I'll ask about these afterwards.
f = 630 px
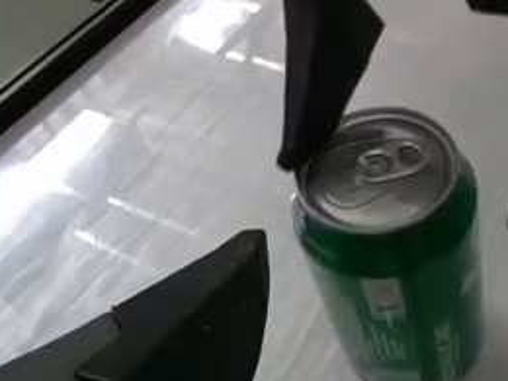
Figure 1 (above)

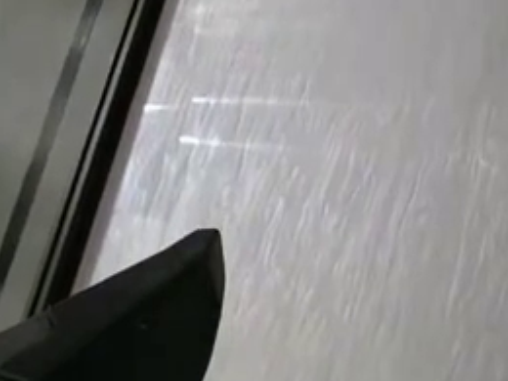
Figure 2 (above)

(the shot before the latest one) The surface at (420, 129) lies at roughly 209 mm from the camera.
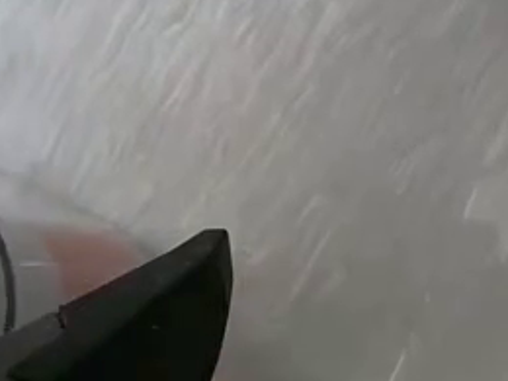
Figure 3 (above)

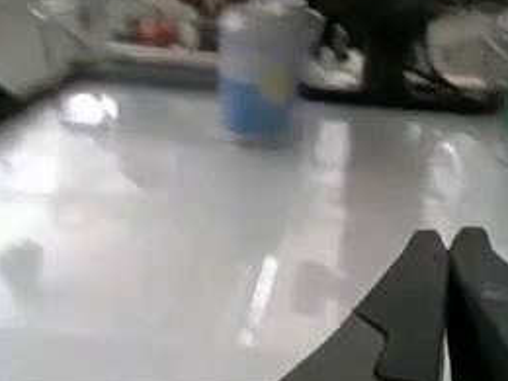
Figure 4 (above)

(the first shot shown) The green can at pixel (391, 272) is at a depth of 197 mm.
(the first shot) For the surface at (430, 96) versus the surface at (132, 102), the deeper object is the surface at (132, 102).
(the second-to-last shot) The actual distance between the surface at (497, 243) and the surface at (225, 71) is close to 140 mm.
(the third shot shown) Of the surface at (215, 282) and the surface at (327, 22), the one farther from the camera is the surface at (327, 22).
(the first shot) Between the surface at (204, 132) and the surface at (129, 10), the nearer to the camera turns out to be the surface at (204, 132).
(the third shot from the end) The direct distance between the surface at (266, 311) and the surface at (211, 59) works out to 209 mm.
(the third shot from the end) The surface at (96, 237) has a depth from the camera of 533 mm.
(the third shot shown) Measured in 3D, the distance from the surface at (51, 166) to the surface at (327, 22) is 140 mm.
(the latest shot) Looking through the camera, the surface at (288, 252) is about 457 mm away.
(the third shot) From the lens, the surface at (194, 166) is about 289 mm away.
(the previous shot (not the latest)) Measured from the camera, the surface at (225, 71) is 289 mm away.
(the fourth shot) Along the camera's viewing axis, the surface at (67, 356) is 370 mm out.
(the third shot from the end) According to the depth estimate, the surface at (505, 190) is 348 mm from the camera.
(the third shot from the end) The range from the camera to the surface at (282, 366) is 405 mm.
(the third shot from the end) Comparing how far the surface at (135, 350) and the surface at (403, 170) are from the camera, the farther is the surface at (403, 170).
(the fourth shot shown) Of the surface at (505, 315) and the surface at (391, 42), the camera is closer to the surface at (505, 315).
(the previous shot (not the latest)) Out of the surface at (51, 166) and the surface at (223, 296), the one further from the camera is the surface at (51, 166).
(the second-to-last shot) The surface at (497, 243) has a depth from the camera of 246 mm.
